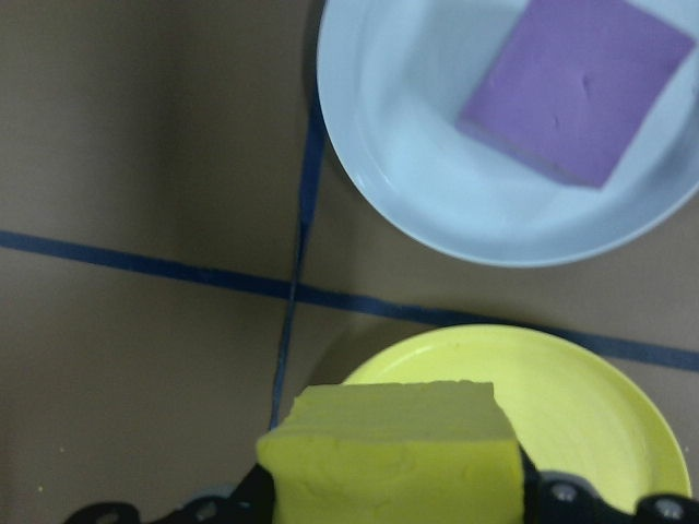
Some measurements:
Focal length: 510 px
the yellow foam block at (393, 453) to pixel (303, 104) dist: 196 mm
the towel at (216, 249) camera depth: not visible
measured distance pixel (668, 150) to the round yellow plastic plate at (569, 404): 134 mm
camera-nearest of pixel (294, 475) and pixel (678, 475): pixel (294, 475)
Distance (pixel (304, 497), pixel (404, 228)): 152 mm
